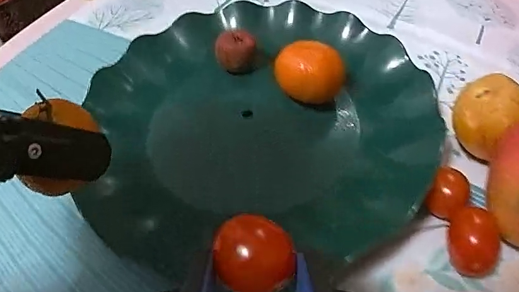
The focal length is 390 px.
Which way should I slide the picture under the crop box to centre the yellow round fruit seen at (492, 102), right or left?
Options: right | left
left
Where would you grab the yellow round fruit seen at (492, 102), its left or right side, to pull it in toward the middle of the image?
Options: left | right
left
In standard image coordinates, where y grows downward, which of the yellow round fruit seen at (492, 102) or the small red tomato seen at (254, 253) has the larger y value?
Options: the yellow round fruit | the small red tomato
the small red tomato
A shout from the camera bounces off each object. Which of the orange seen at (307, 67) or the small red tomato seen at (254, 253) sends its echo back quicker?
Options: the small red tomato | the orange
the small red tomato
